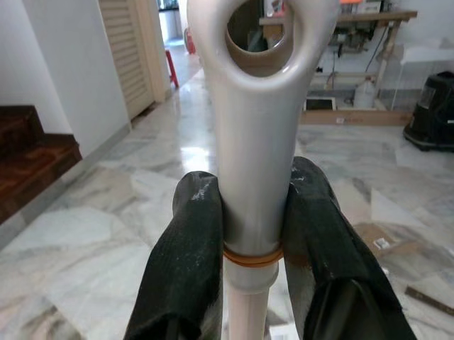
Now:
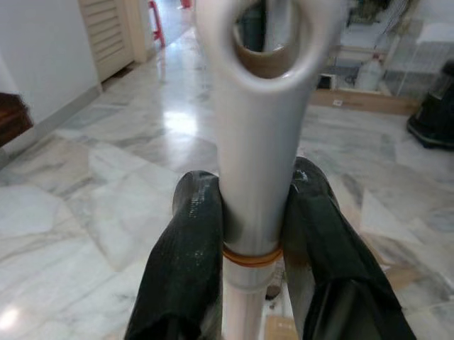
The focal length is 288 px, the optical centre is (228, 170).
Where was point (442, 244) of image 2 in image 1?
[444, 225]
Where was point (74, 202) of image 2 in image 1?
[125, 216]
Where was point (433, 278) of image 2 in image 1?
[439, 251]
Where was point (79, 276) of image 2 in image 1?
[140, 271]
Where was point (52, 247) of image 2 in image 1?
[114, 251]
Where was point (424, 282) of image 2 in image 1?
[431, 255]
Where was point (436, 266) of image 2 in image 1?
[440, 242]
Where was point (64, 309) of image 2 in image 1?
[132, 296]
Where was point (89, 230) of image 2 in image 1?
[142, 236]
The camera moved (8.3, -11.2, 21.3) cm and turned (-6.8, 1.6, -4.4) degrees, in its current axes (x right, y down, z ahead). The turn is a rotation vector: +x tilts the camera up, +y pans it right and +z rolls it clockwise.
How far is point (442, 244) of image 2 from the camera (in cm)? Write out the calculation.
Same point in image 1: (444, 225)
Lens distortion: small
Without the rotation = (444, 225) rotated by (6.8, -1.6, 4.4) degrees = (425, 205)
Parallax in y = 205 - 244 = -39 px
Pixels from centre = 205 - 170 = 35 px
Depth = (focal length * move down - pixels from centre * move ahead) / parallax = (288 * (-11.2) - 35 * 21.3) / (-39) = (-3225.6 - 745.5) / (-39) = -3971.1 / (-39) = 101.8 cm
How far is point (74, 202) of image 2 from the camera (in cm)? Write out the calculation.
Same point in image 1: (125, 216)
Lens distortion: small
Without the rotation = (125, 216) rotated by (6.8, -1.6, 4.4) degrees = (115, 173)
Parallax in x = 115 - 74 = 41 px
Pixels from centre = 115 - 228 = -113 px
Depth = (focal length * move right - pixels from centre * move ahead) / parallax = (288 * 8.3 - (-113) * 21.3) / 41 = (2390.4 - (-2406.9)) / 41 = 4797.3 / 41 = 117.0 cm
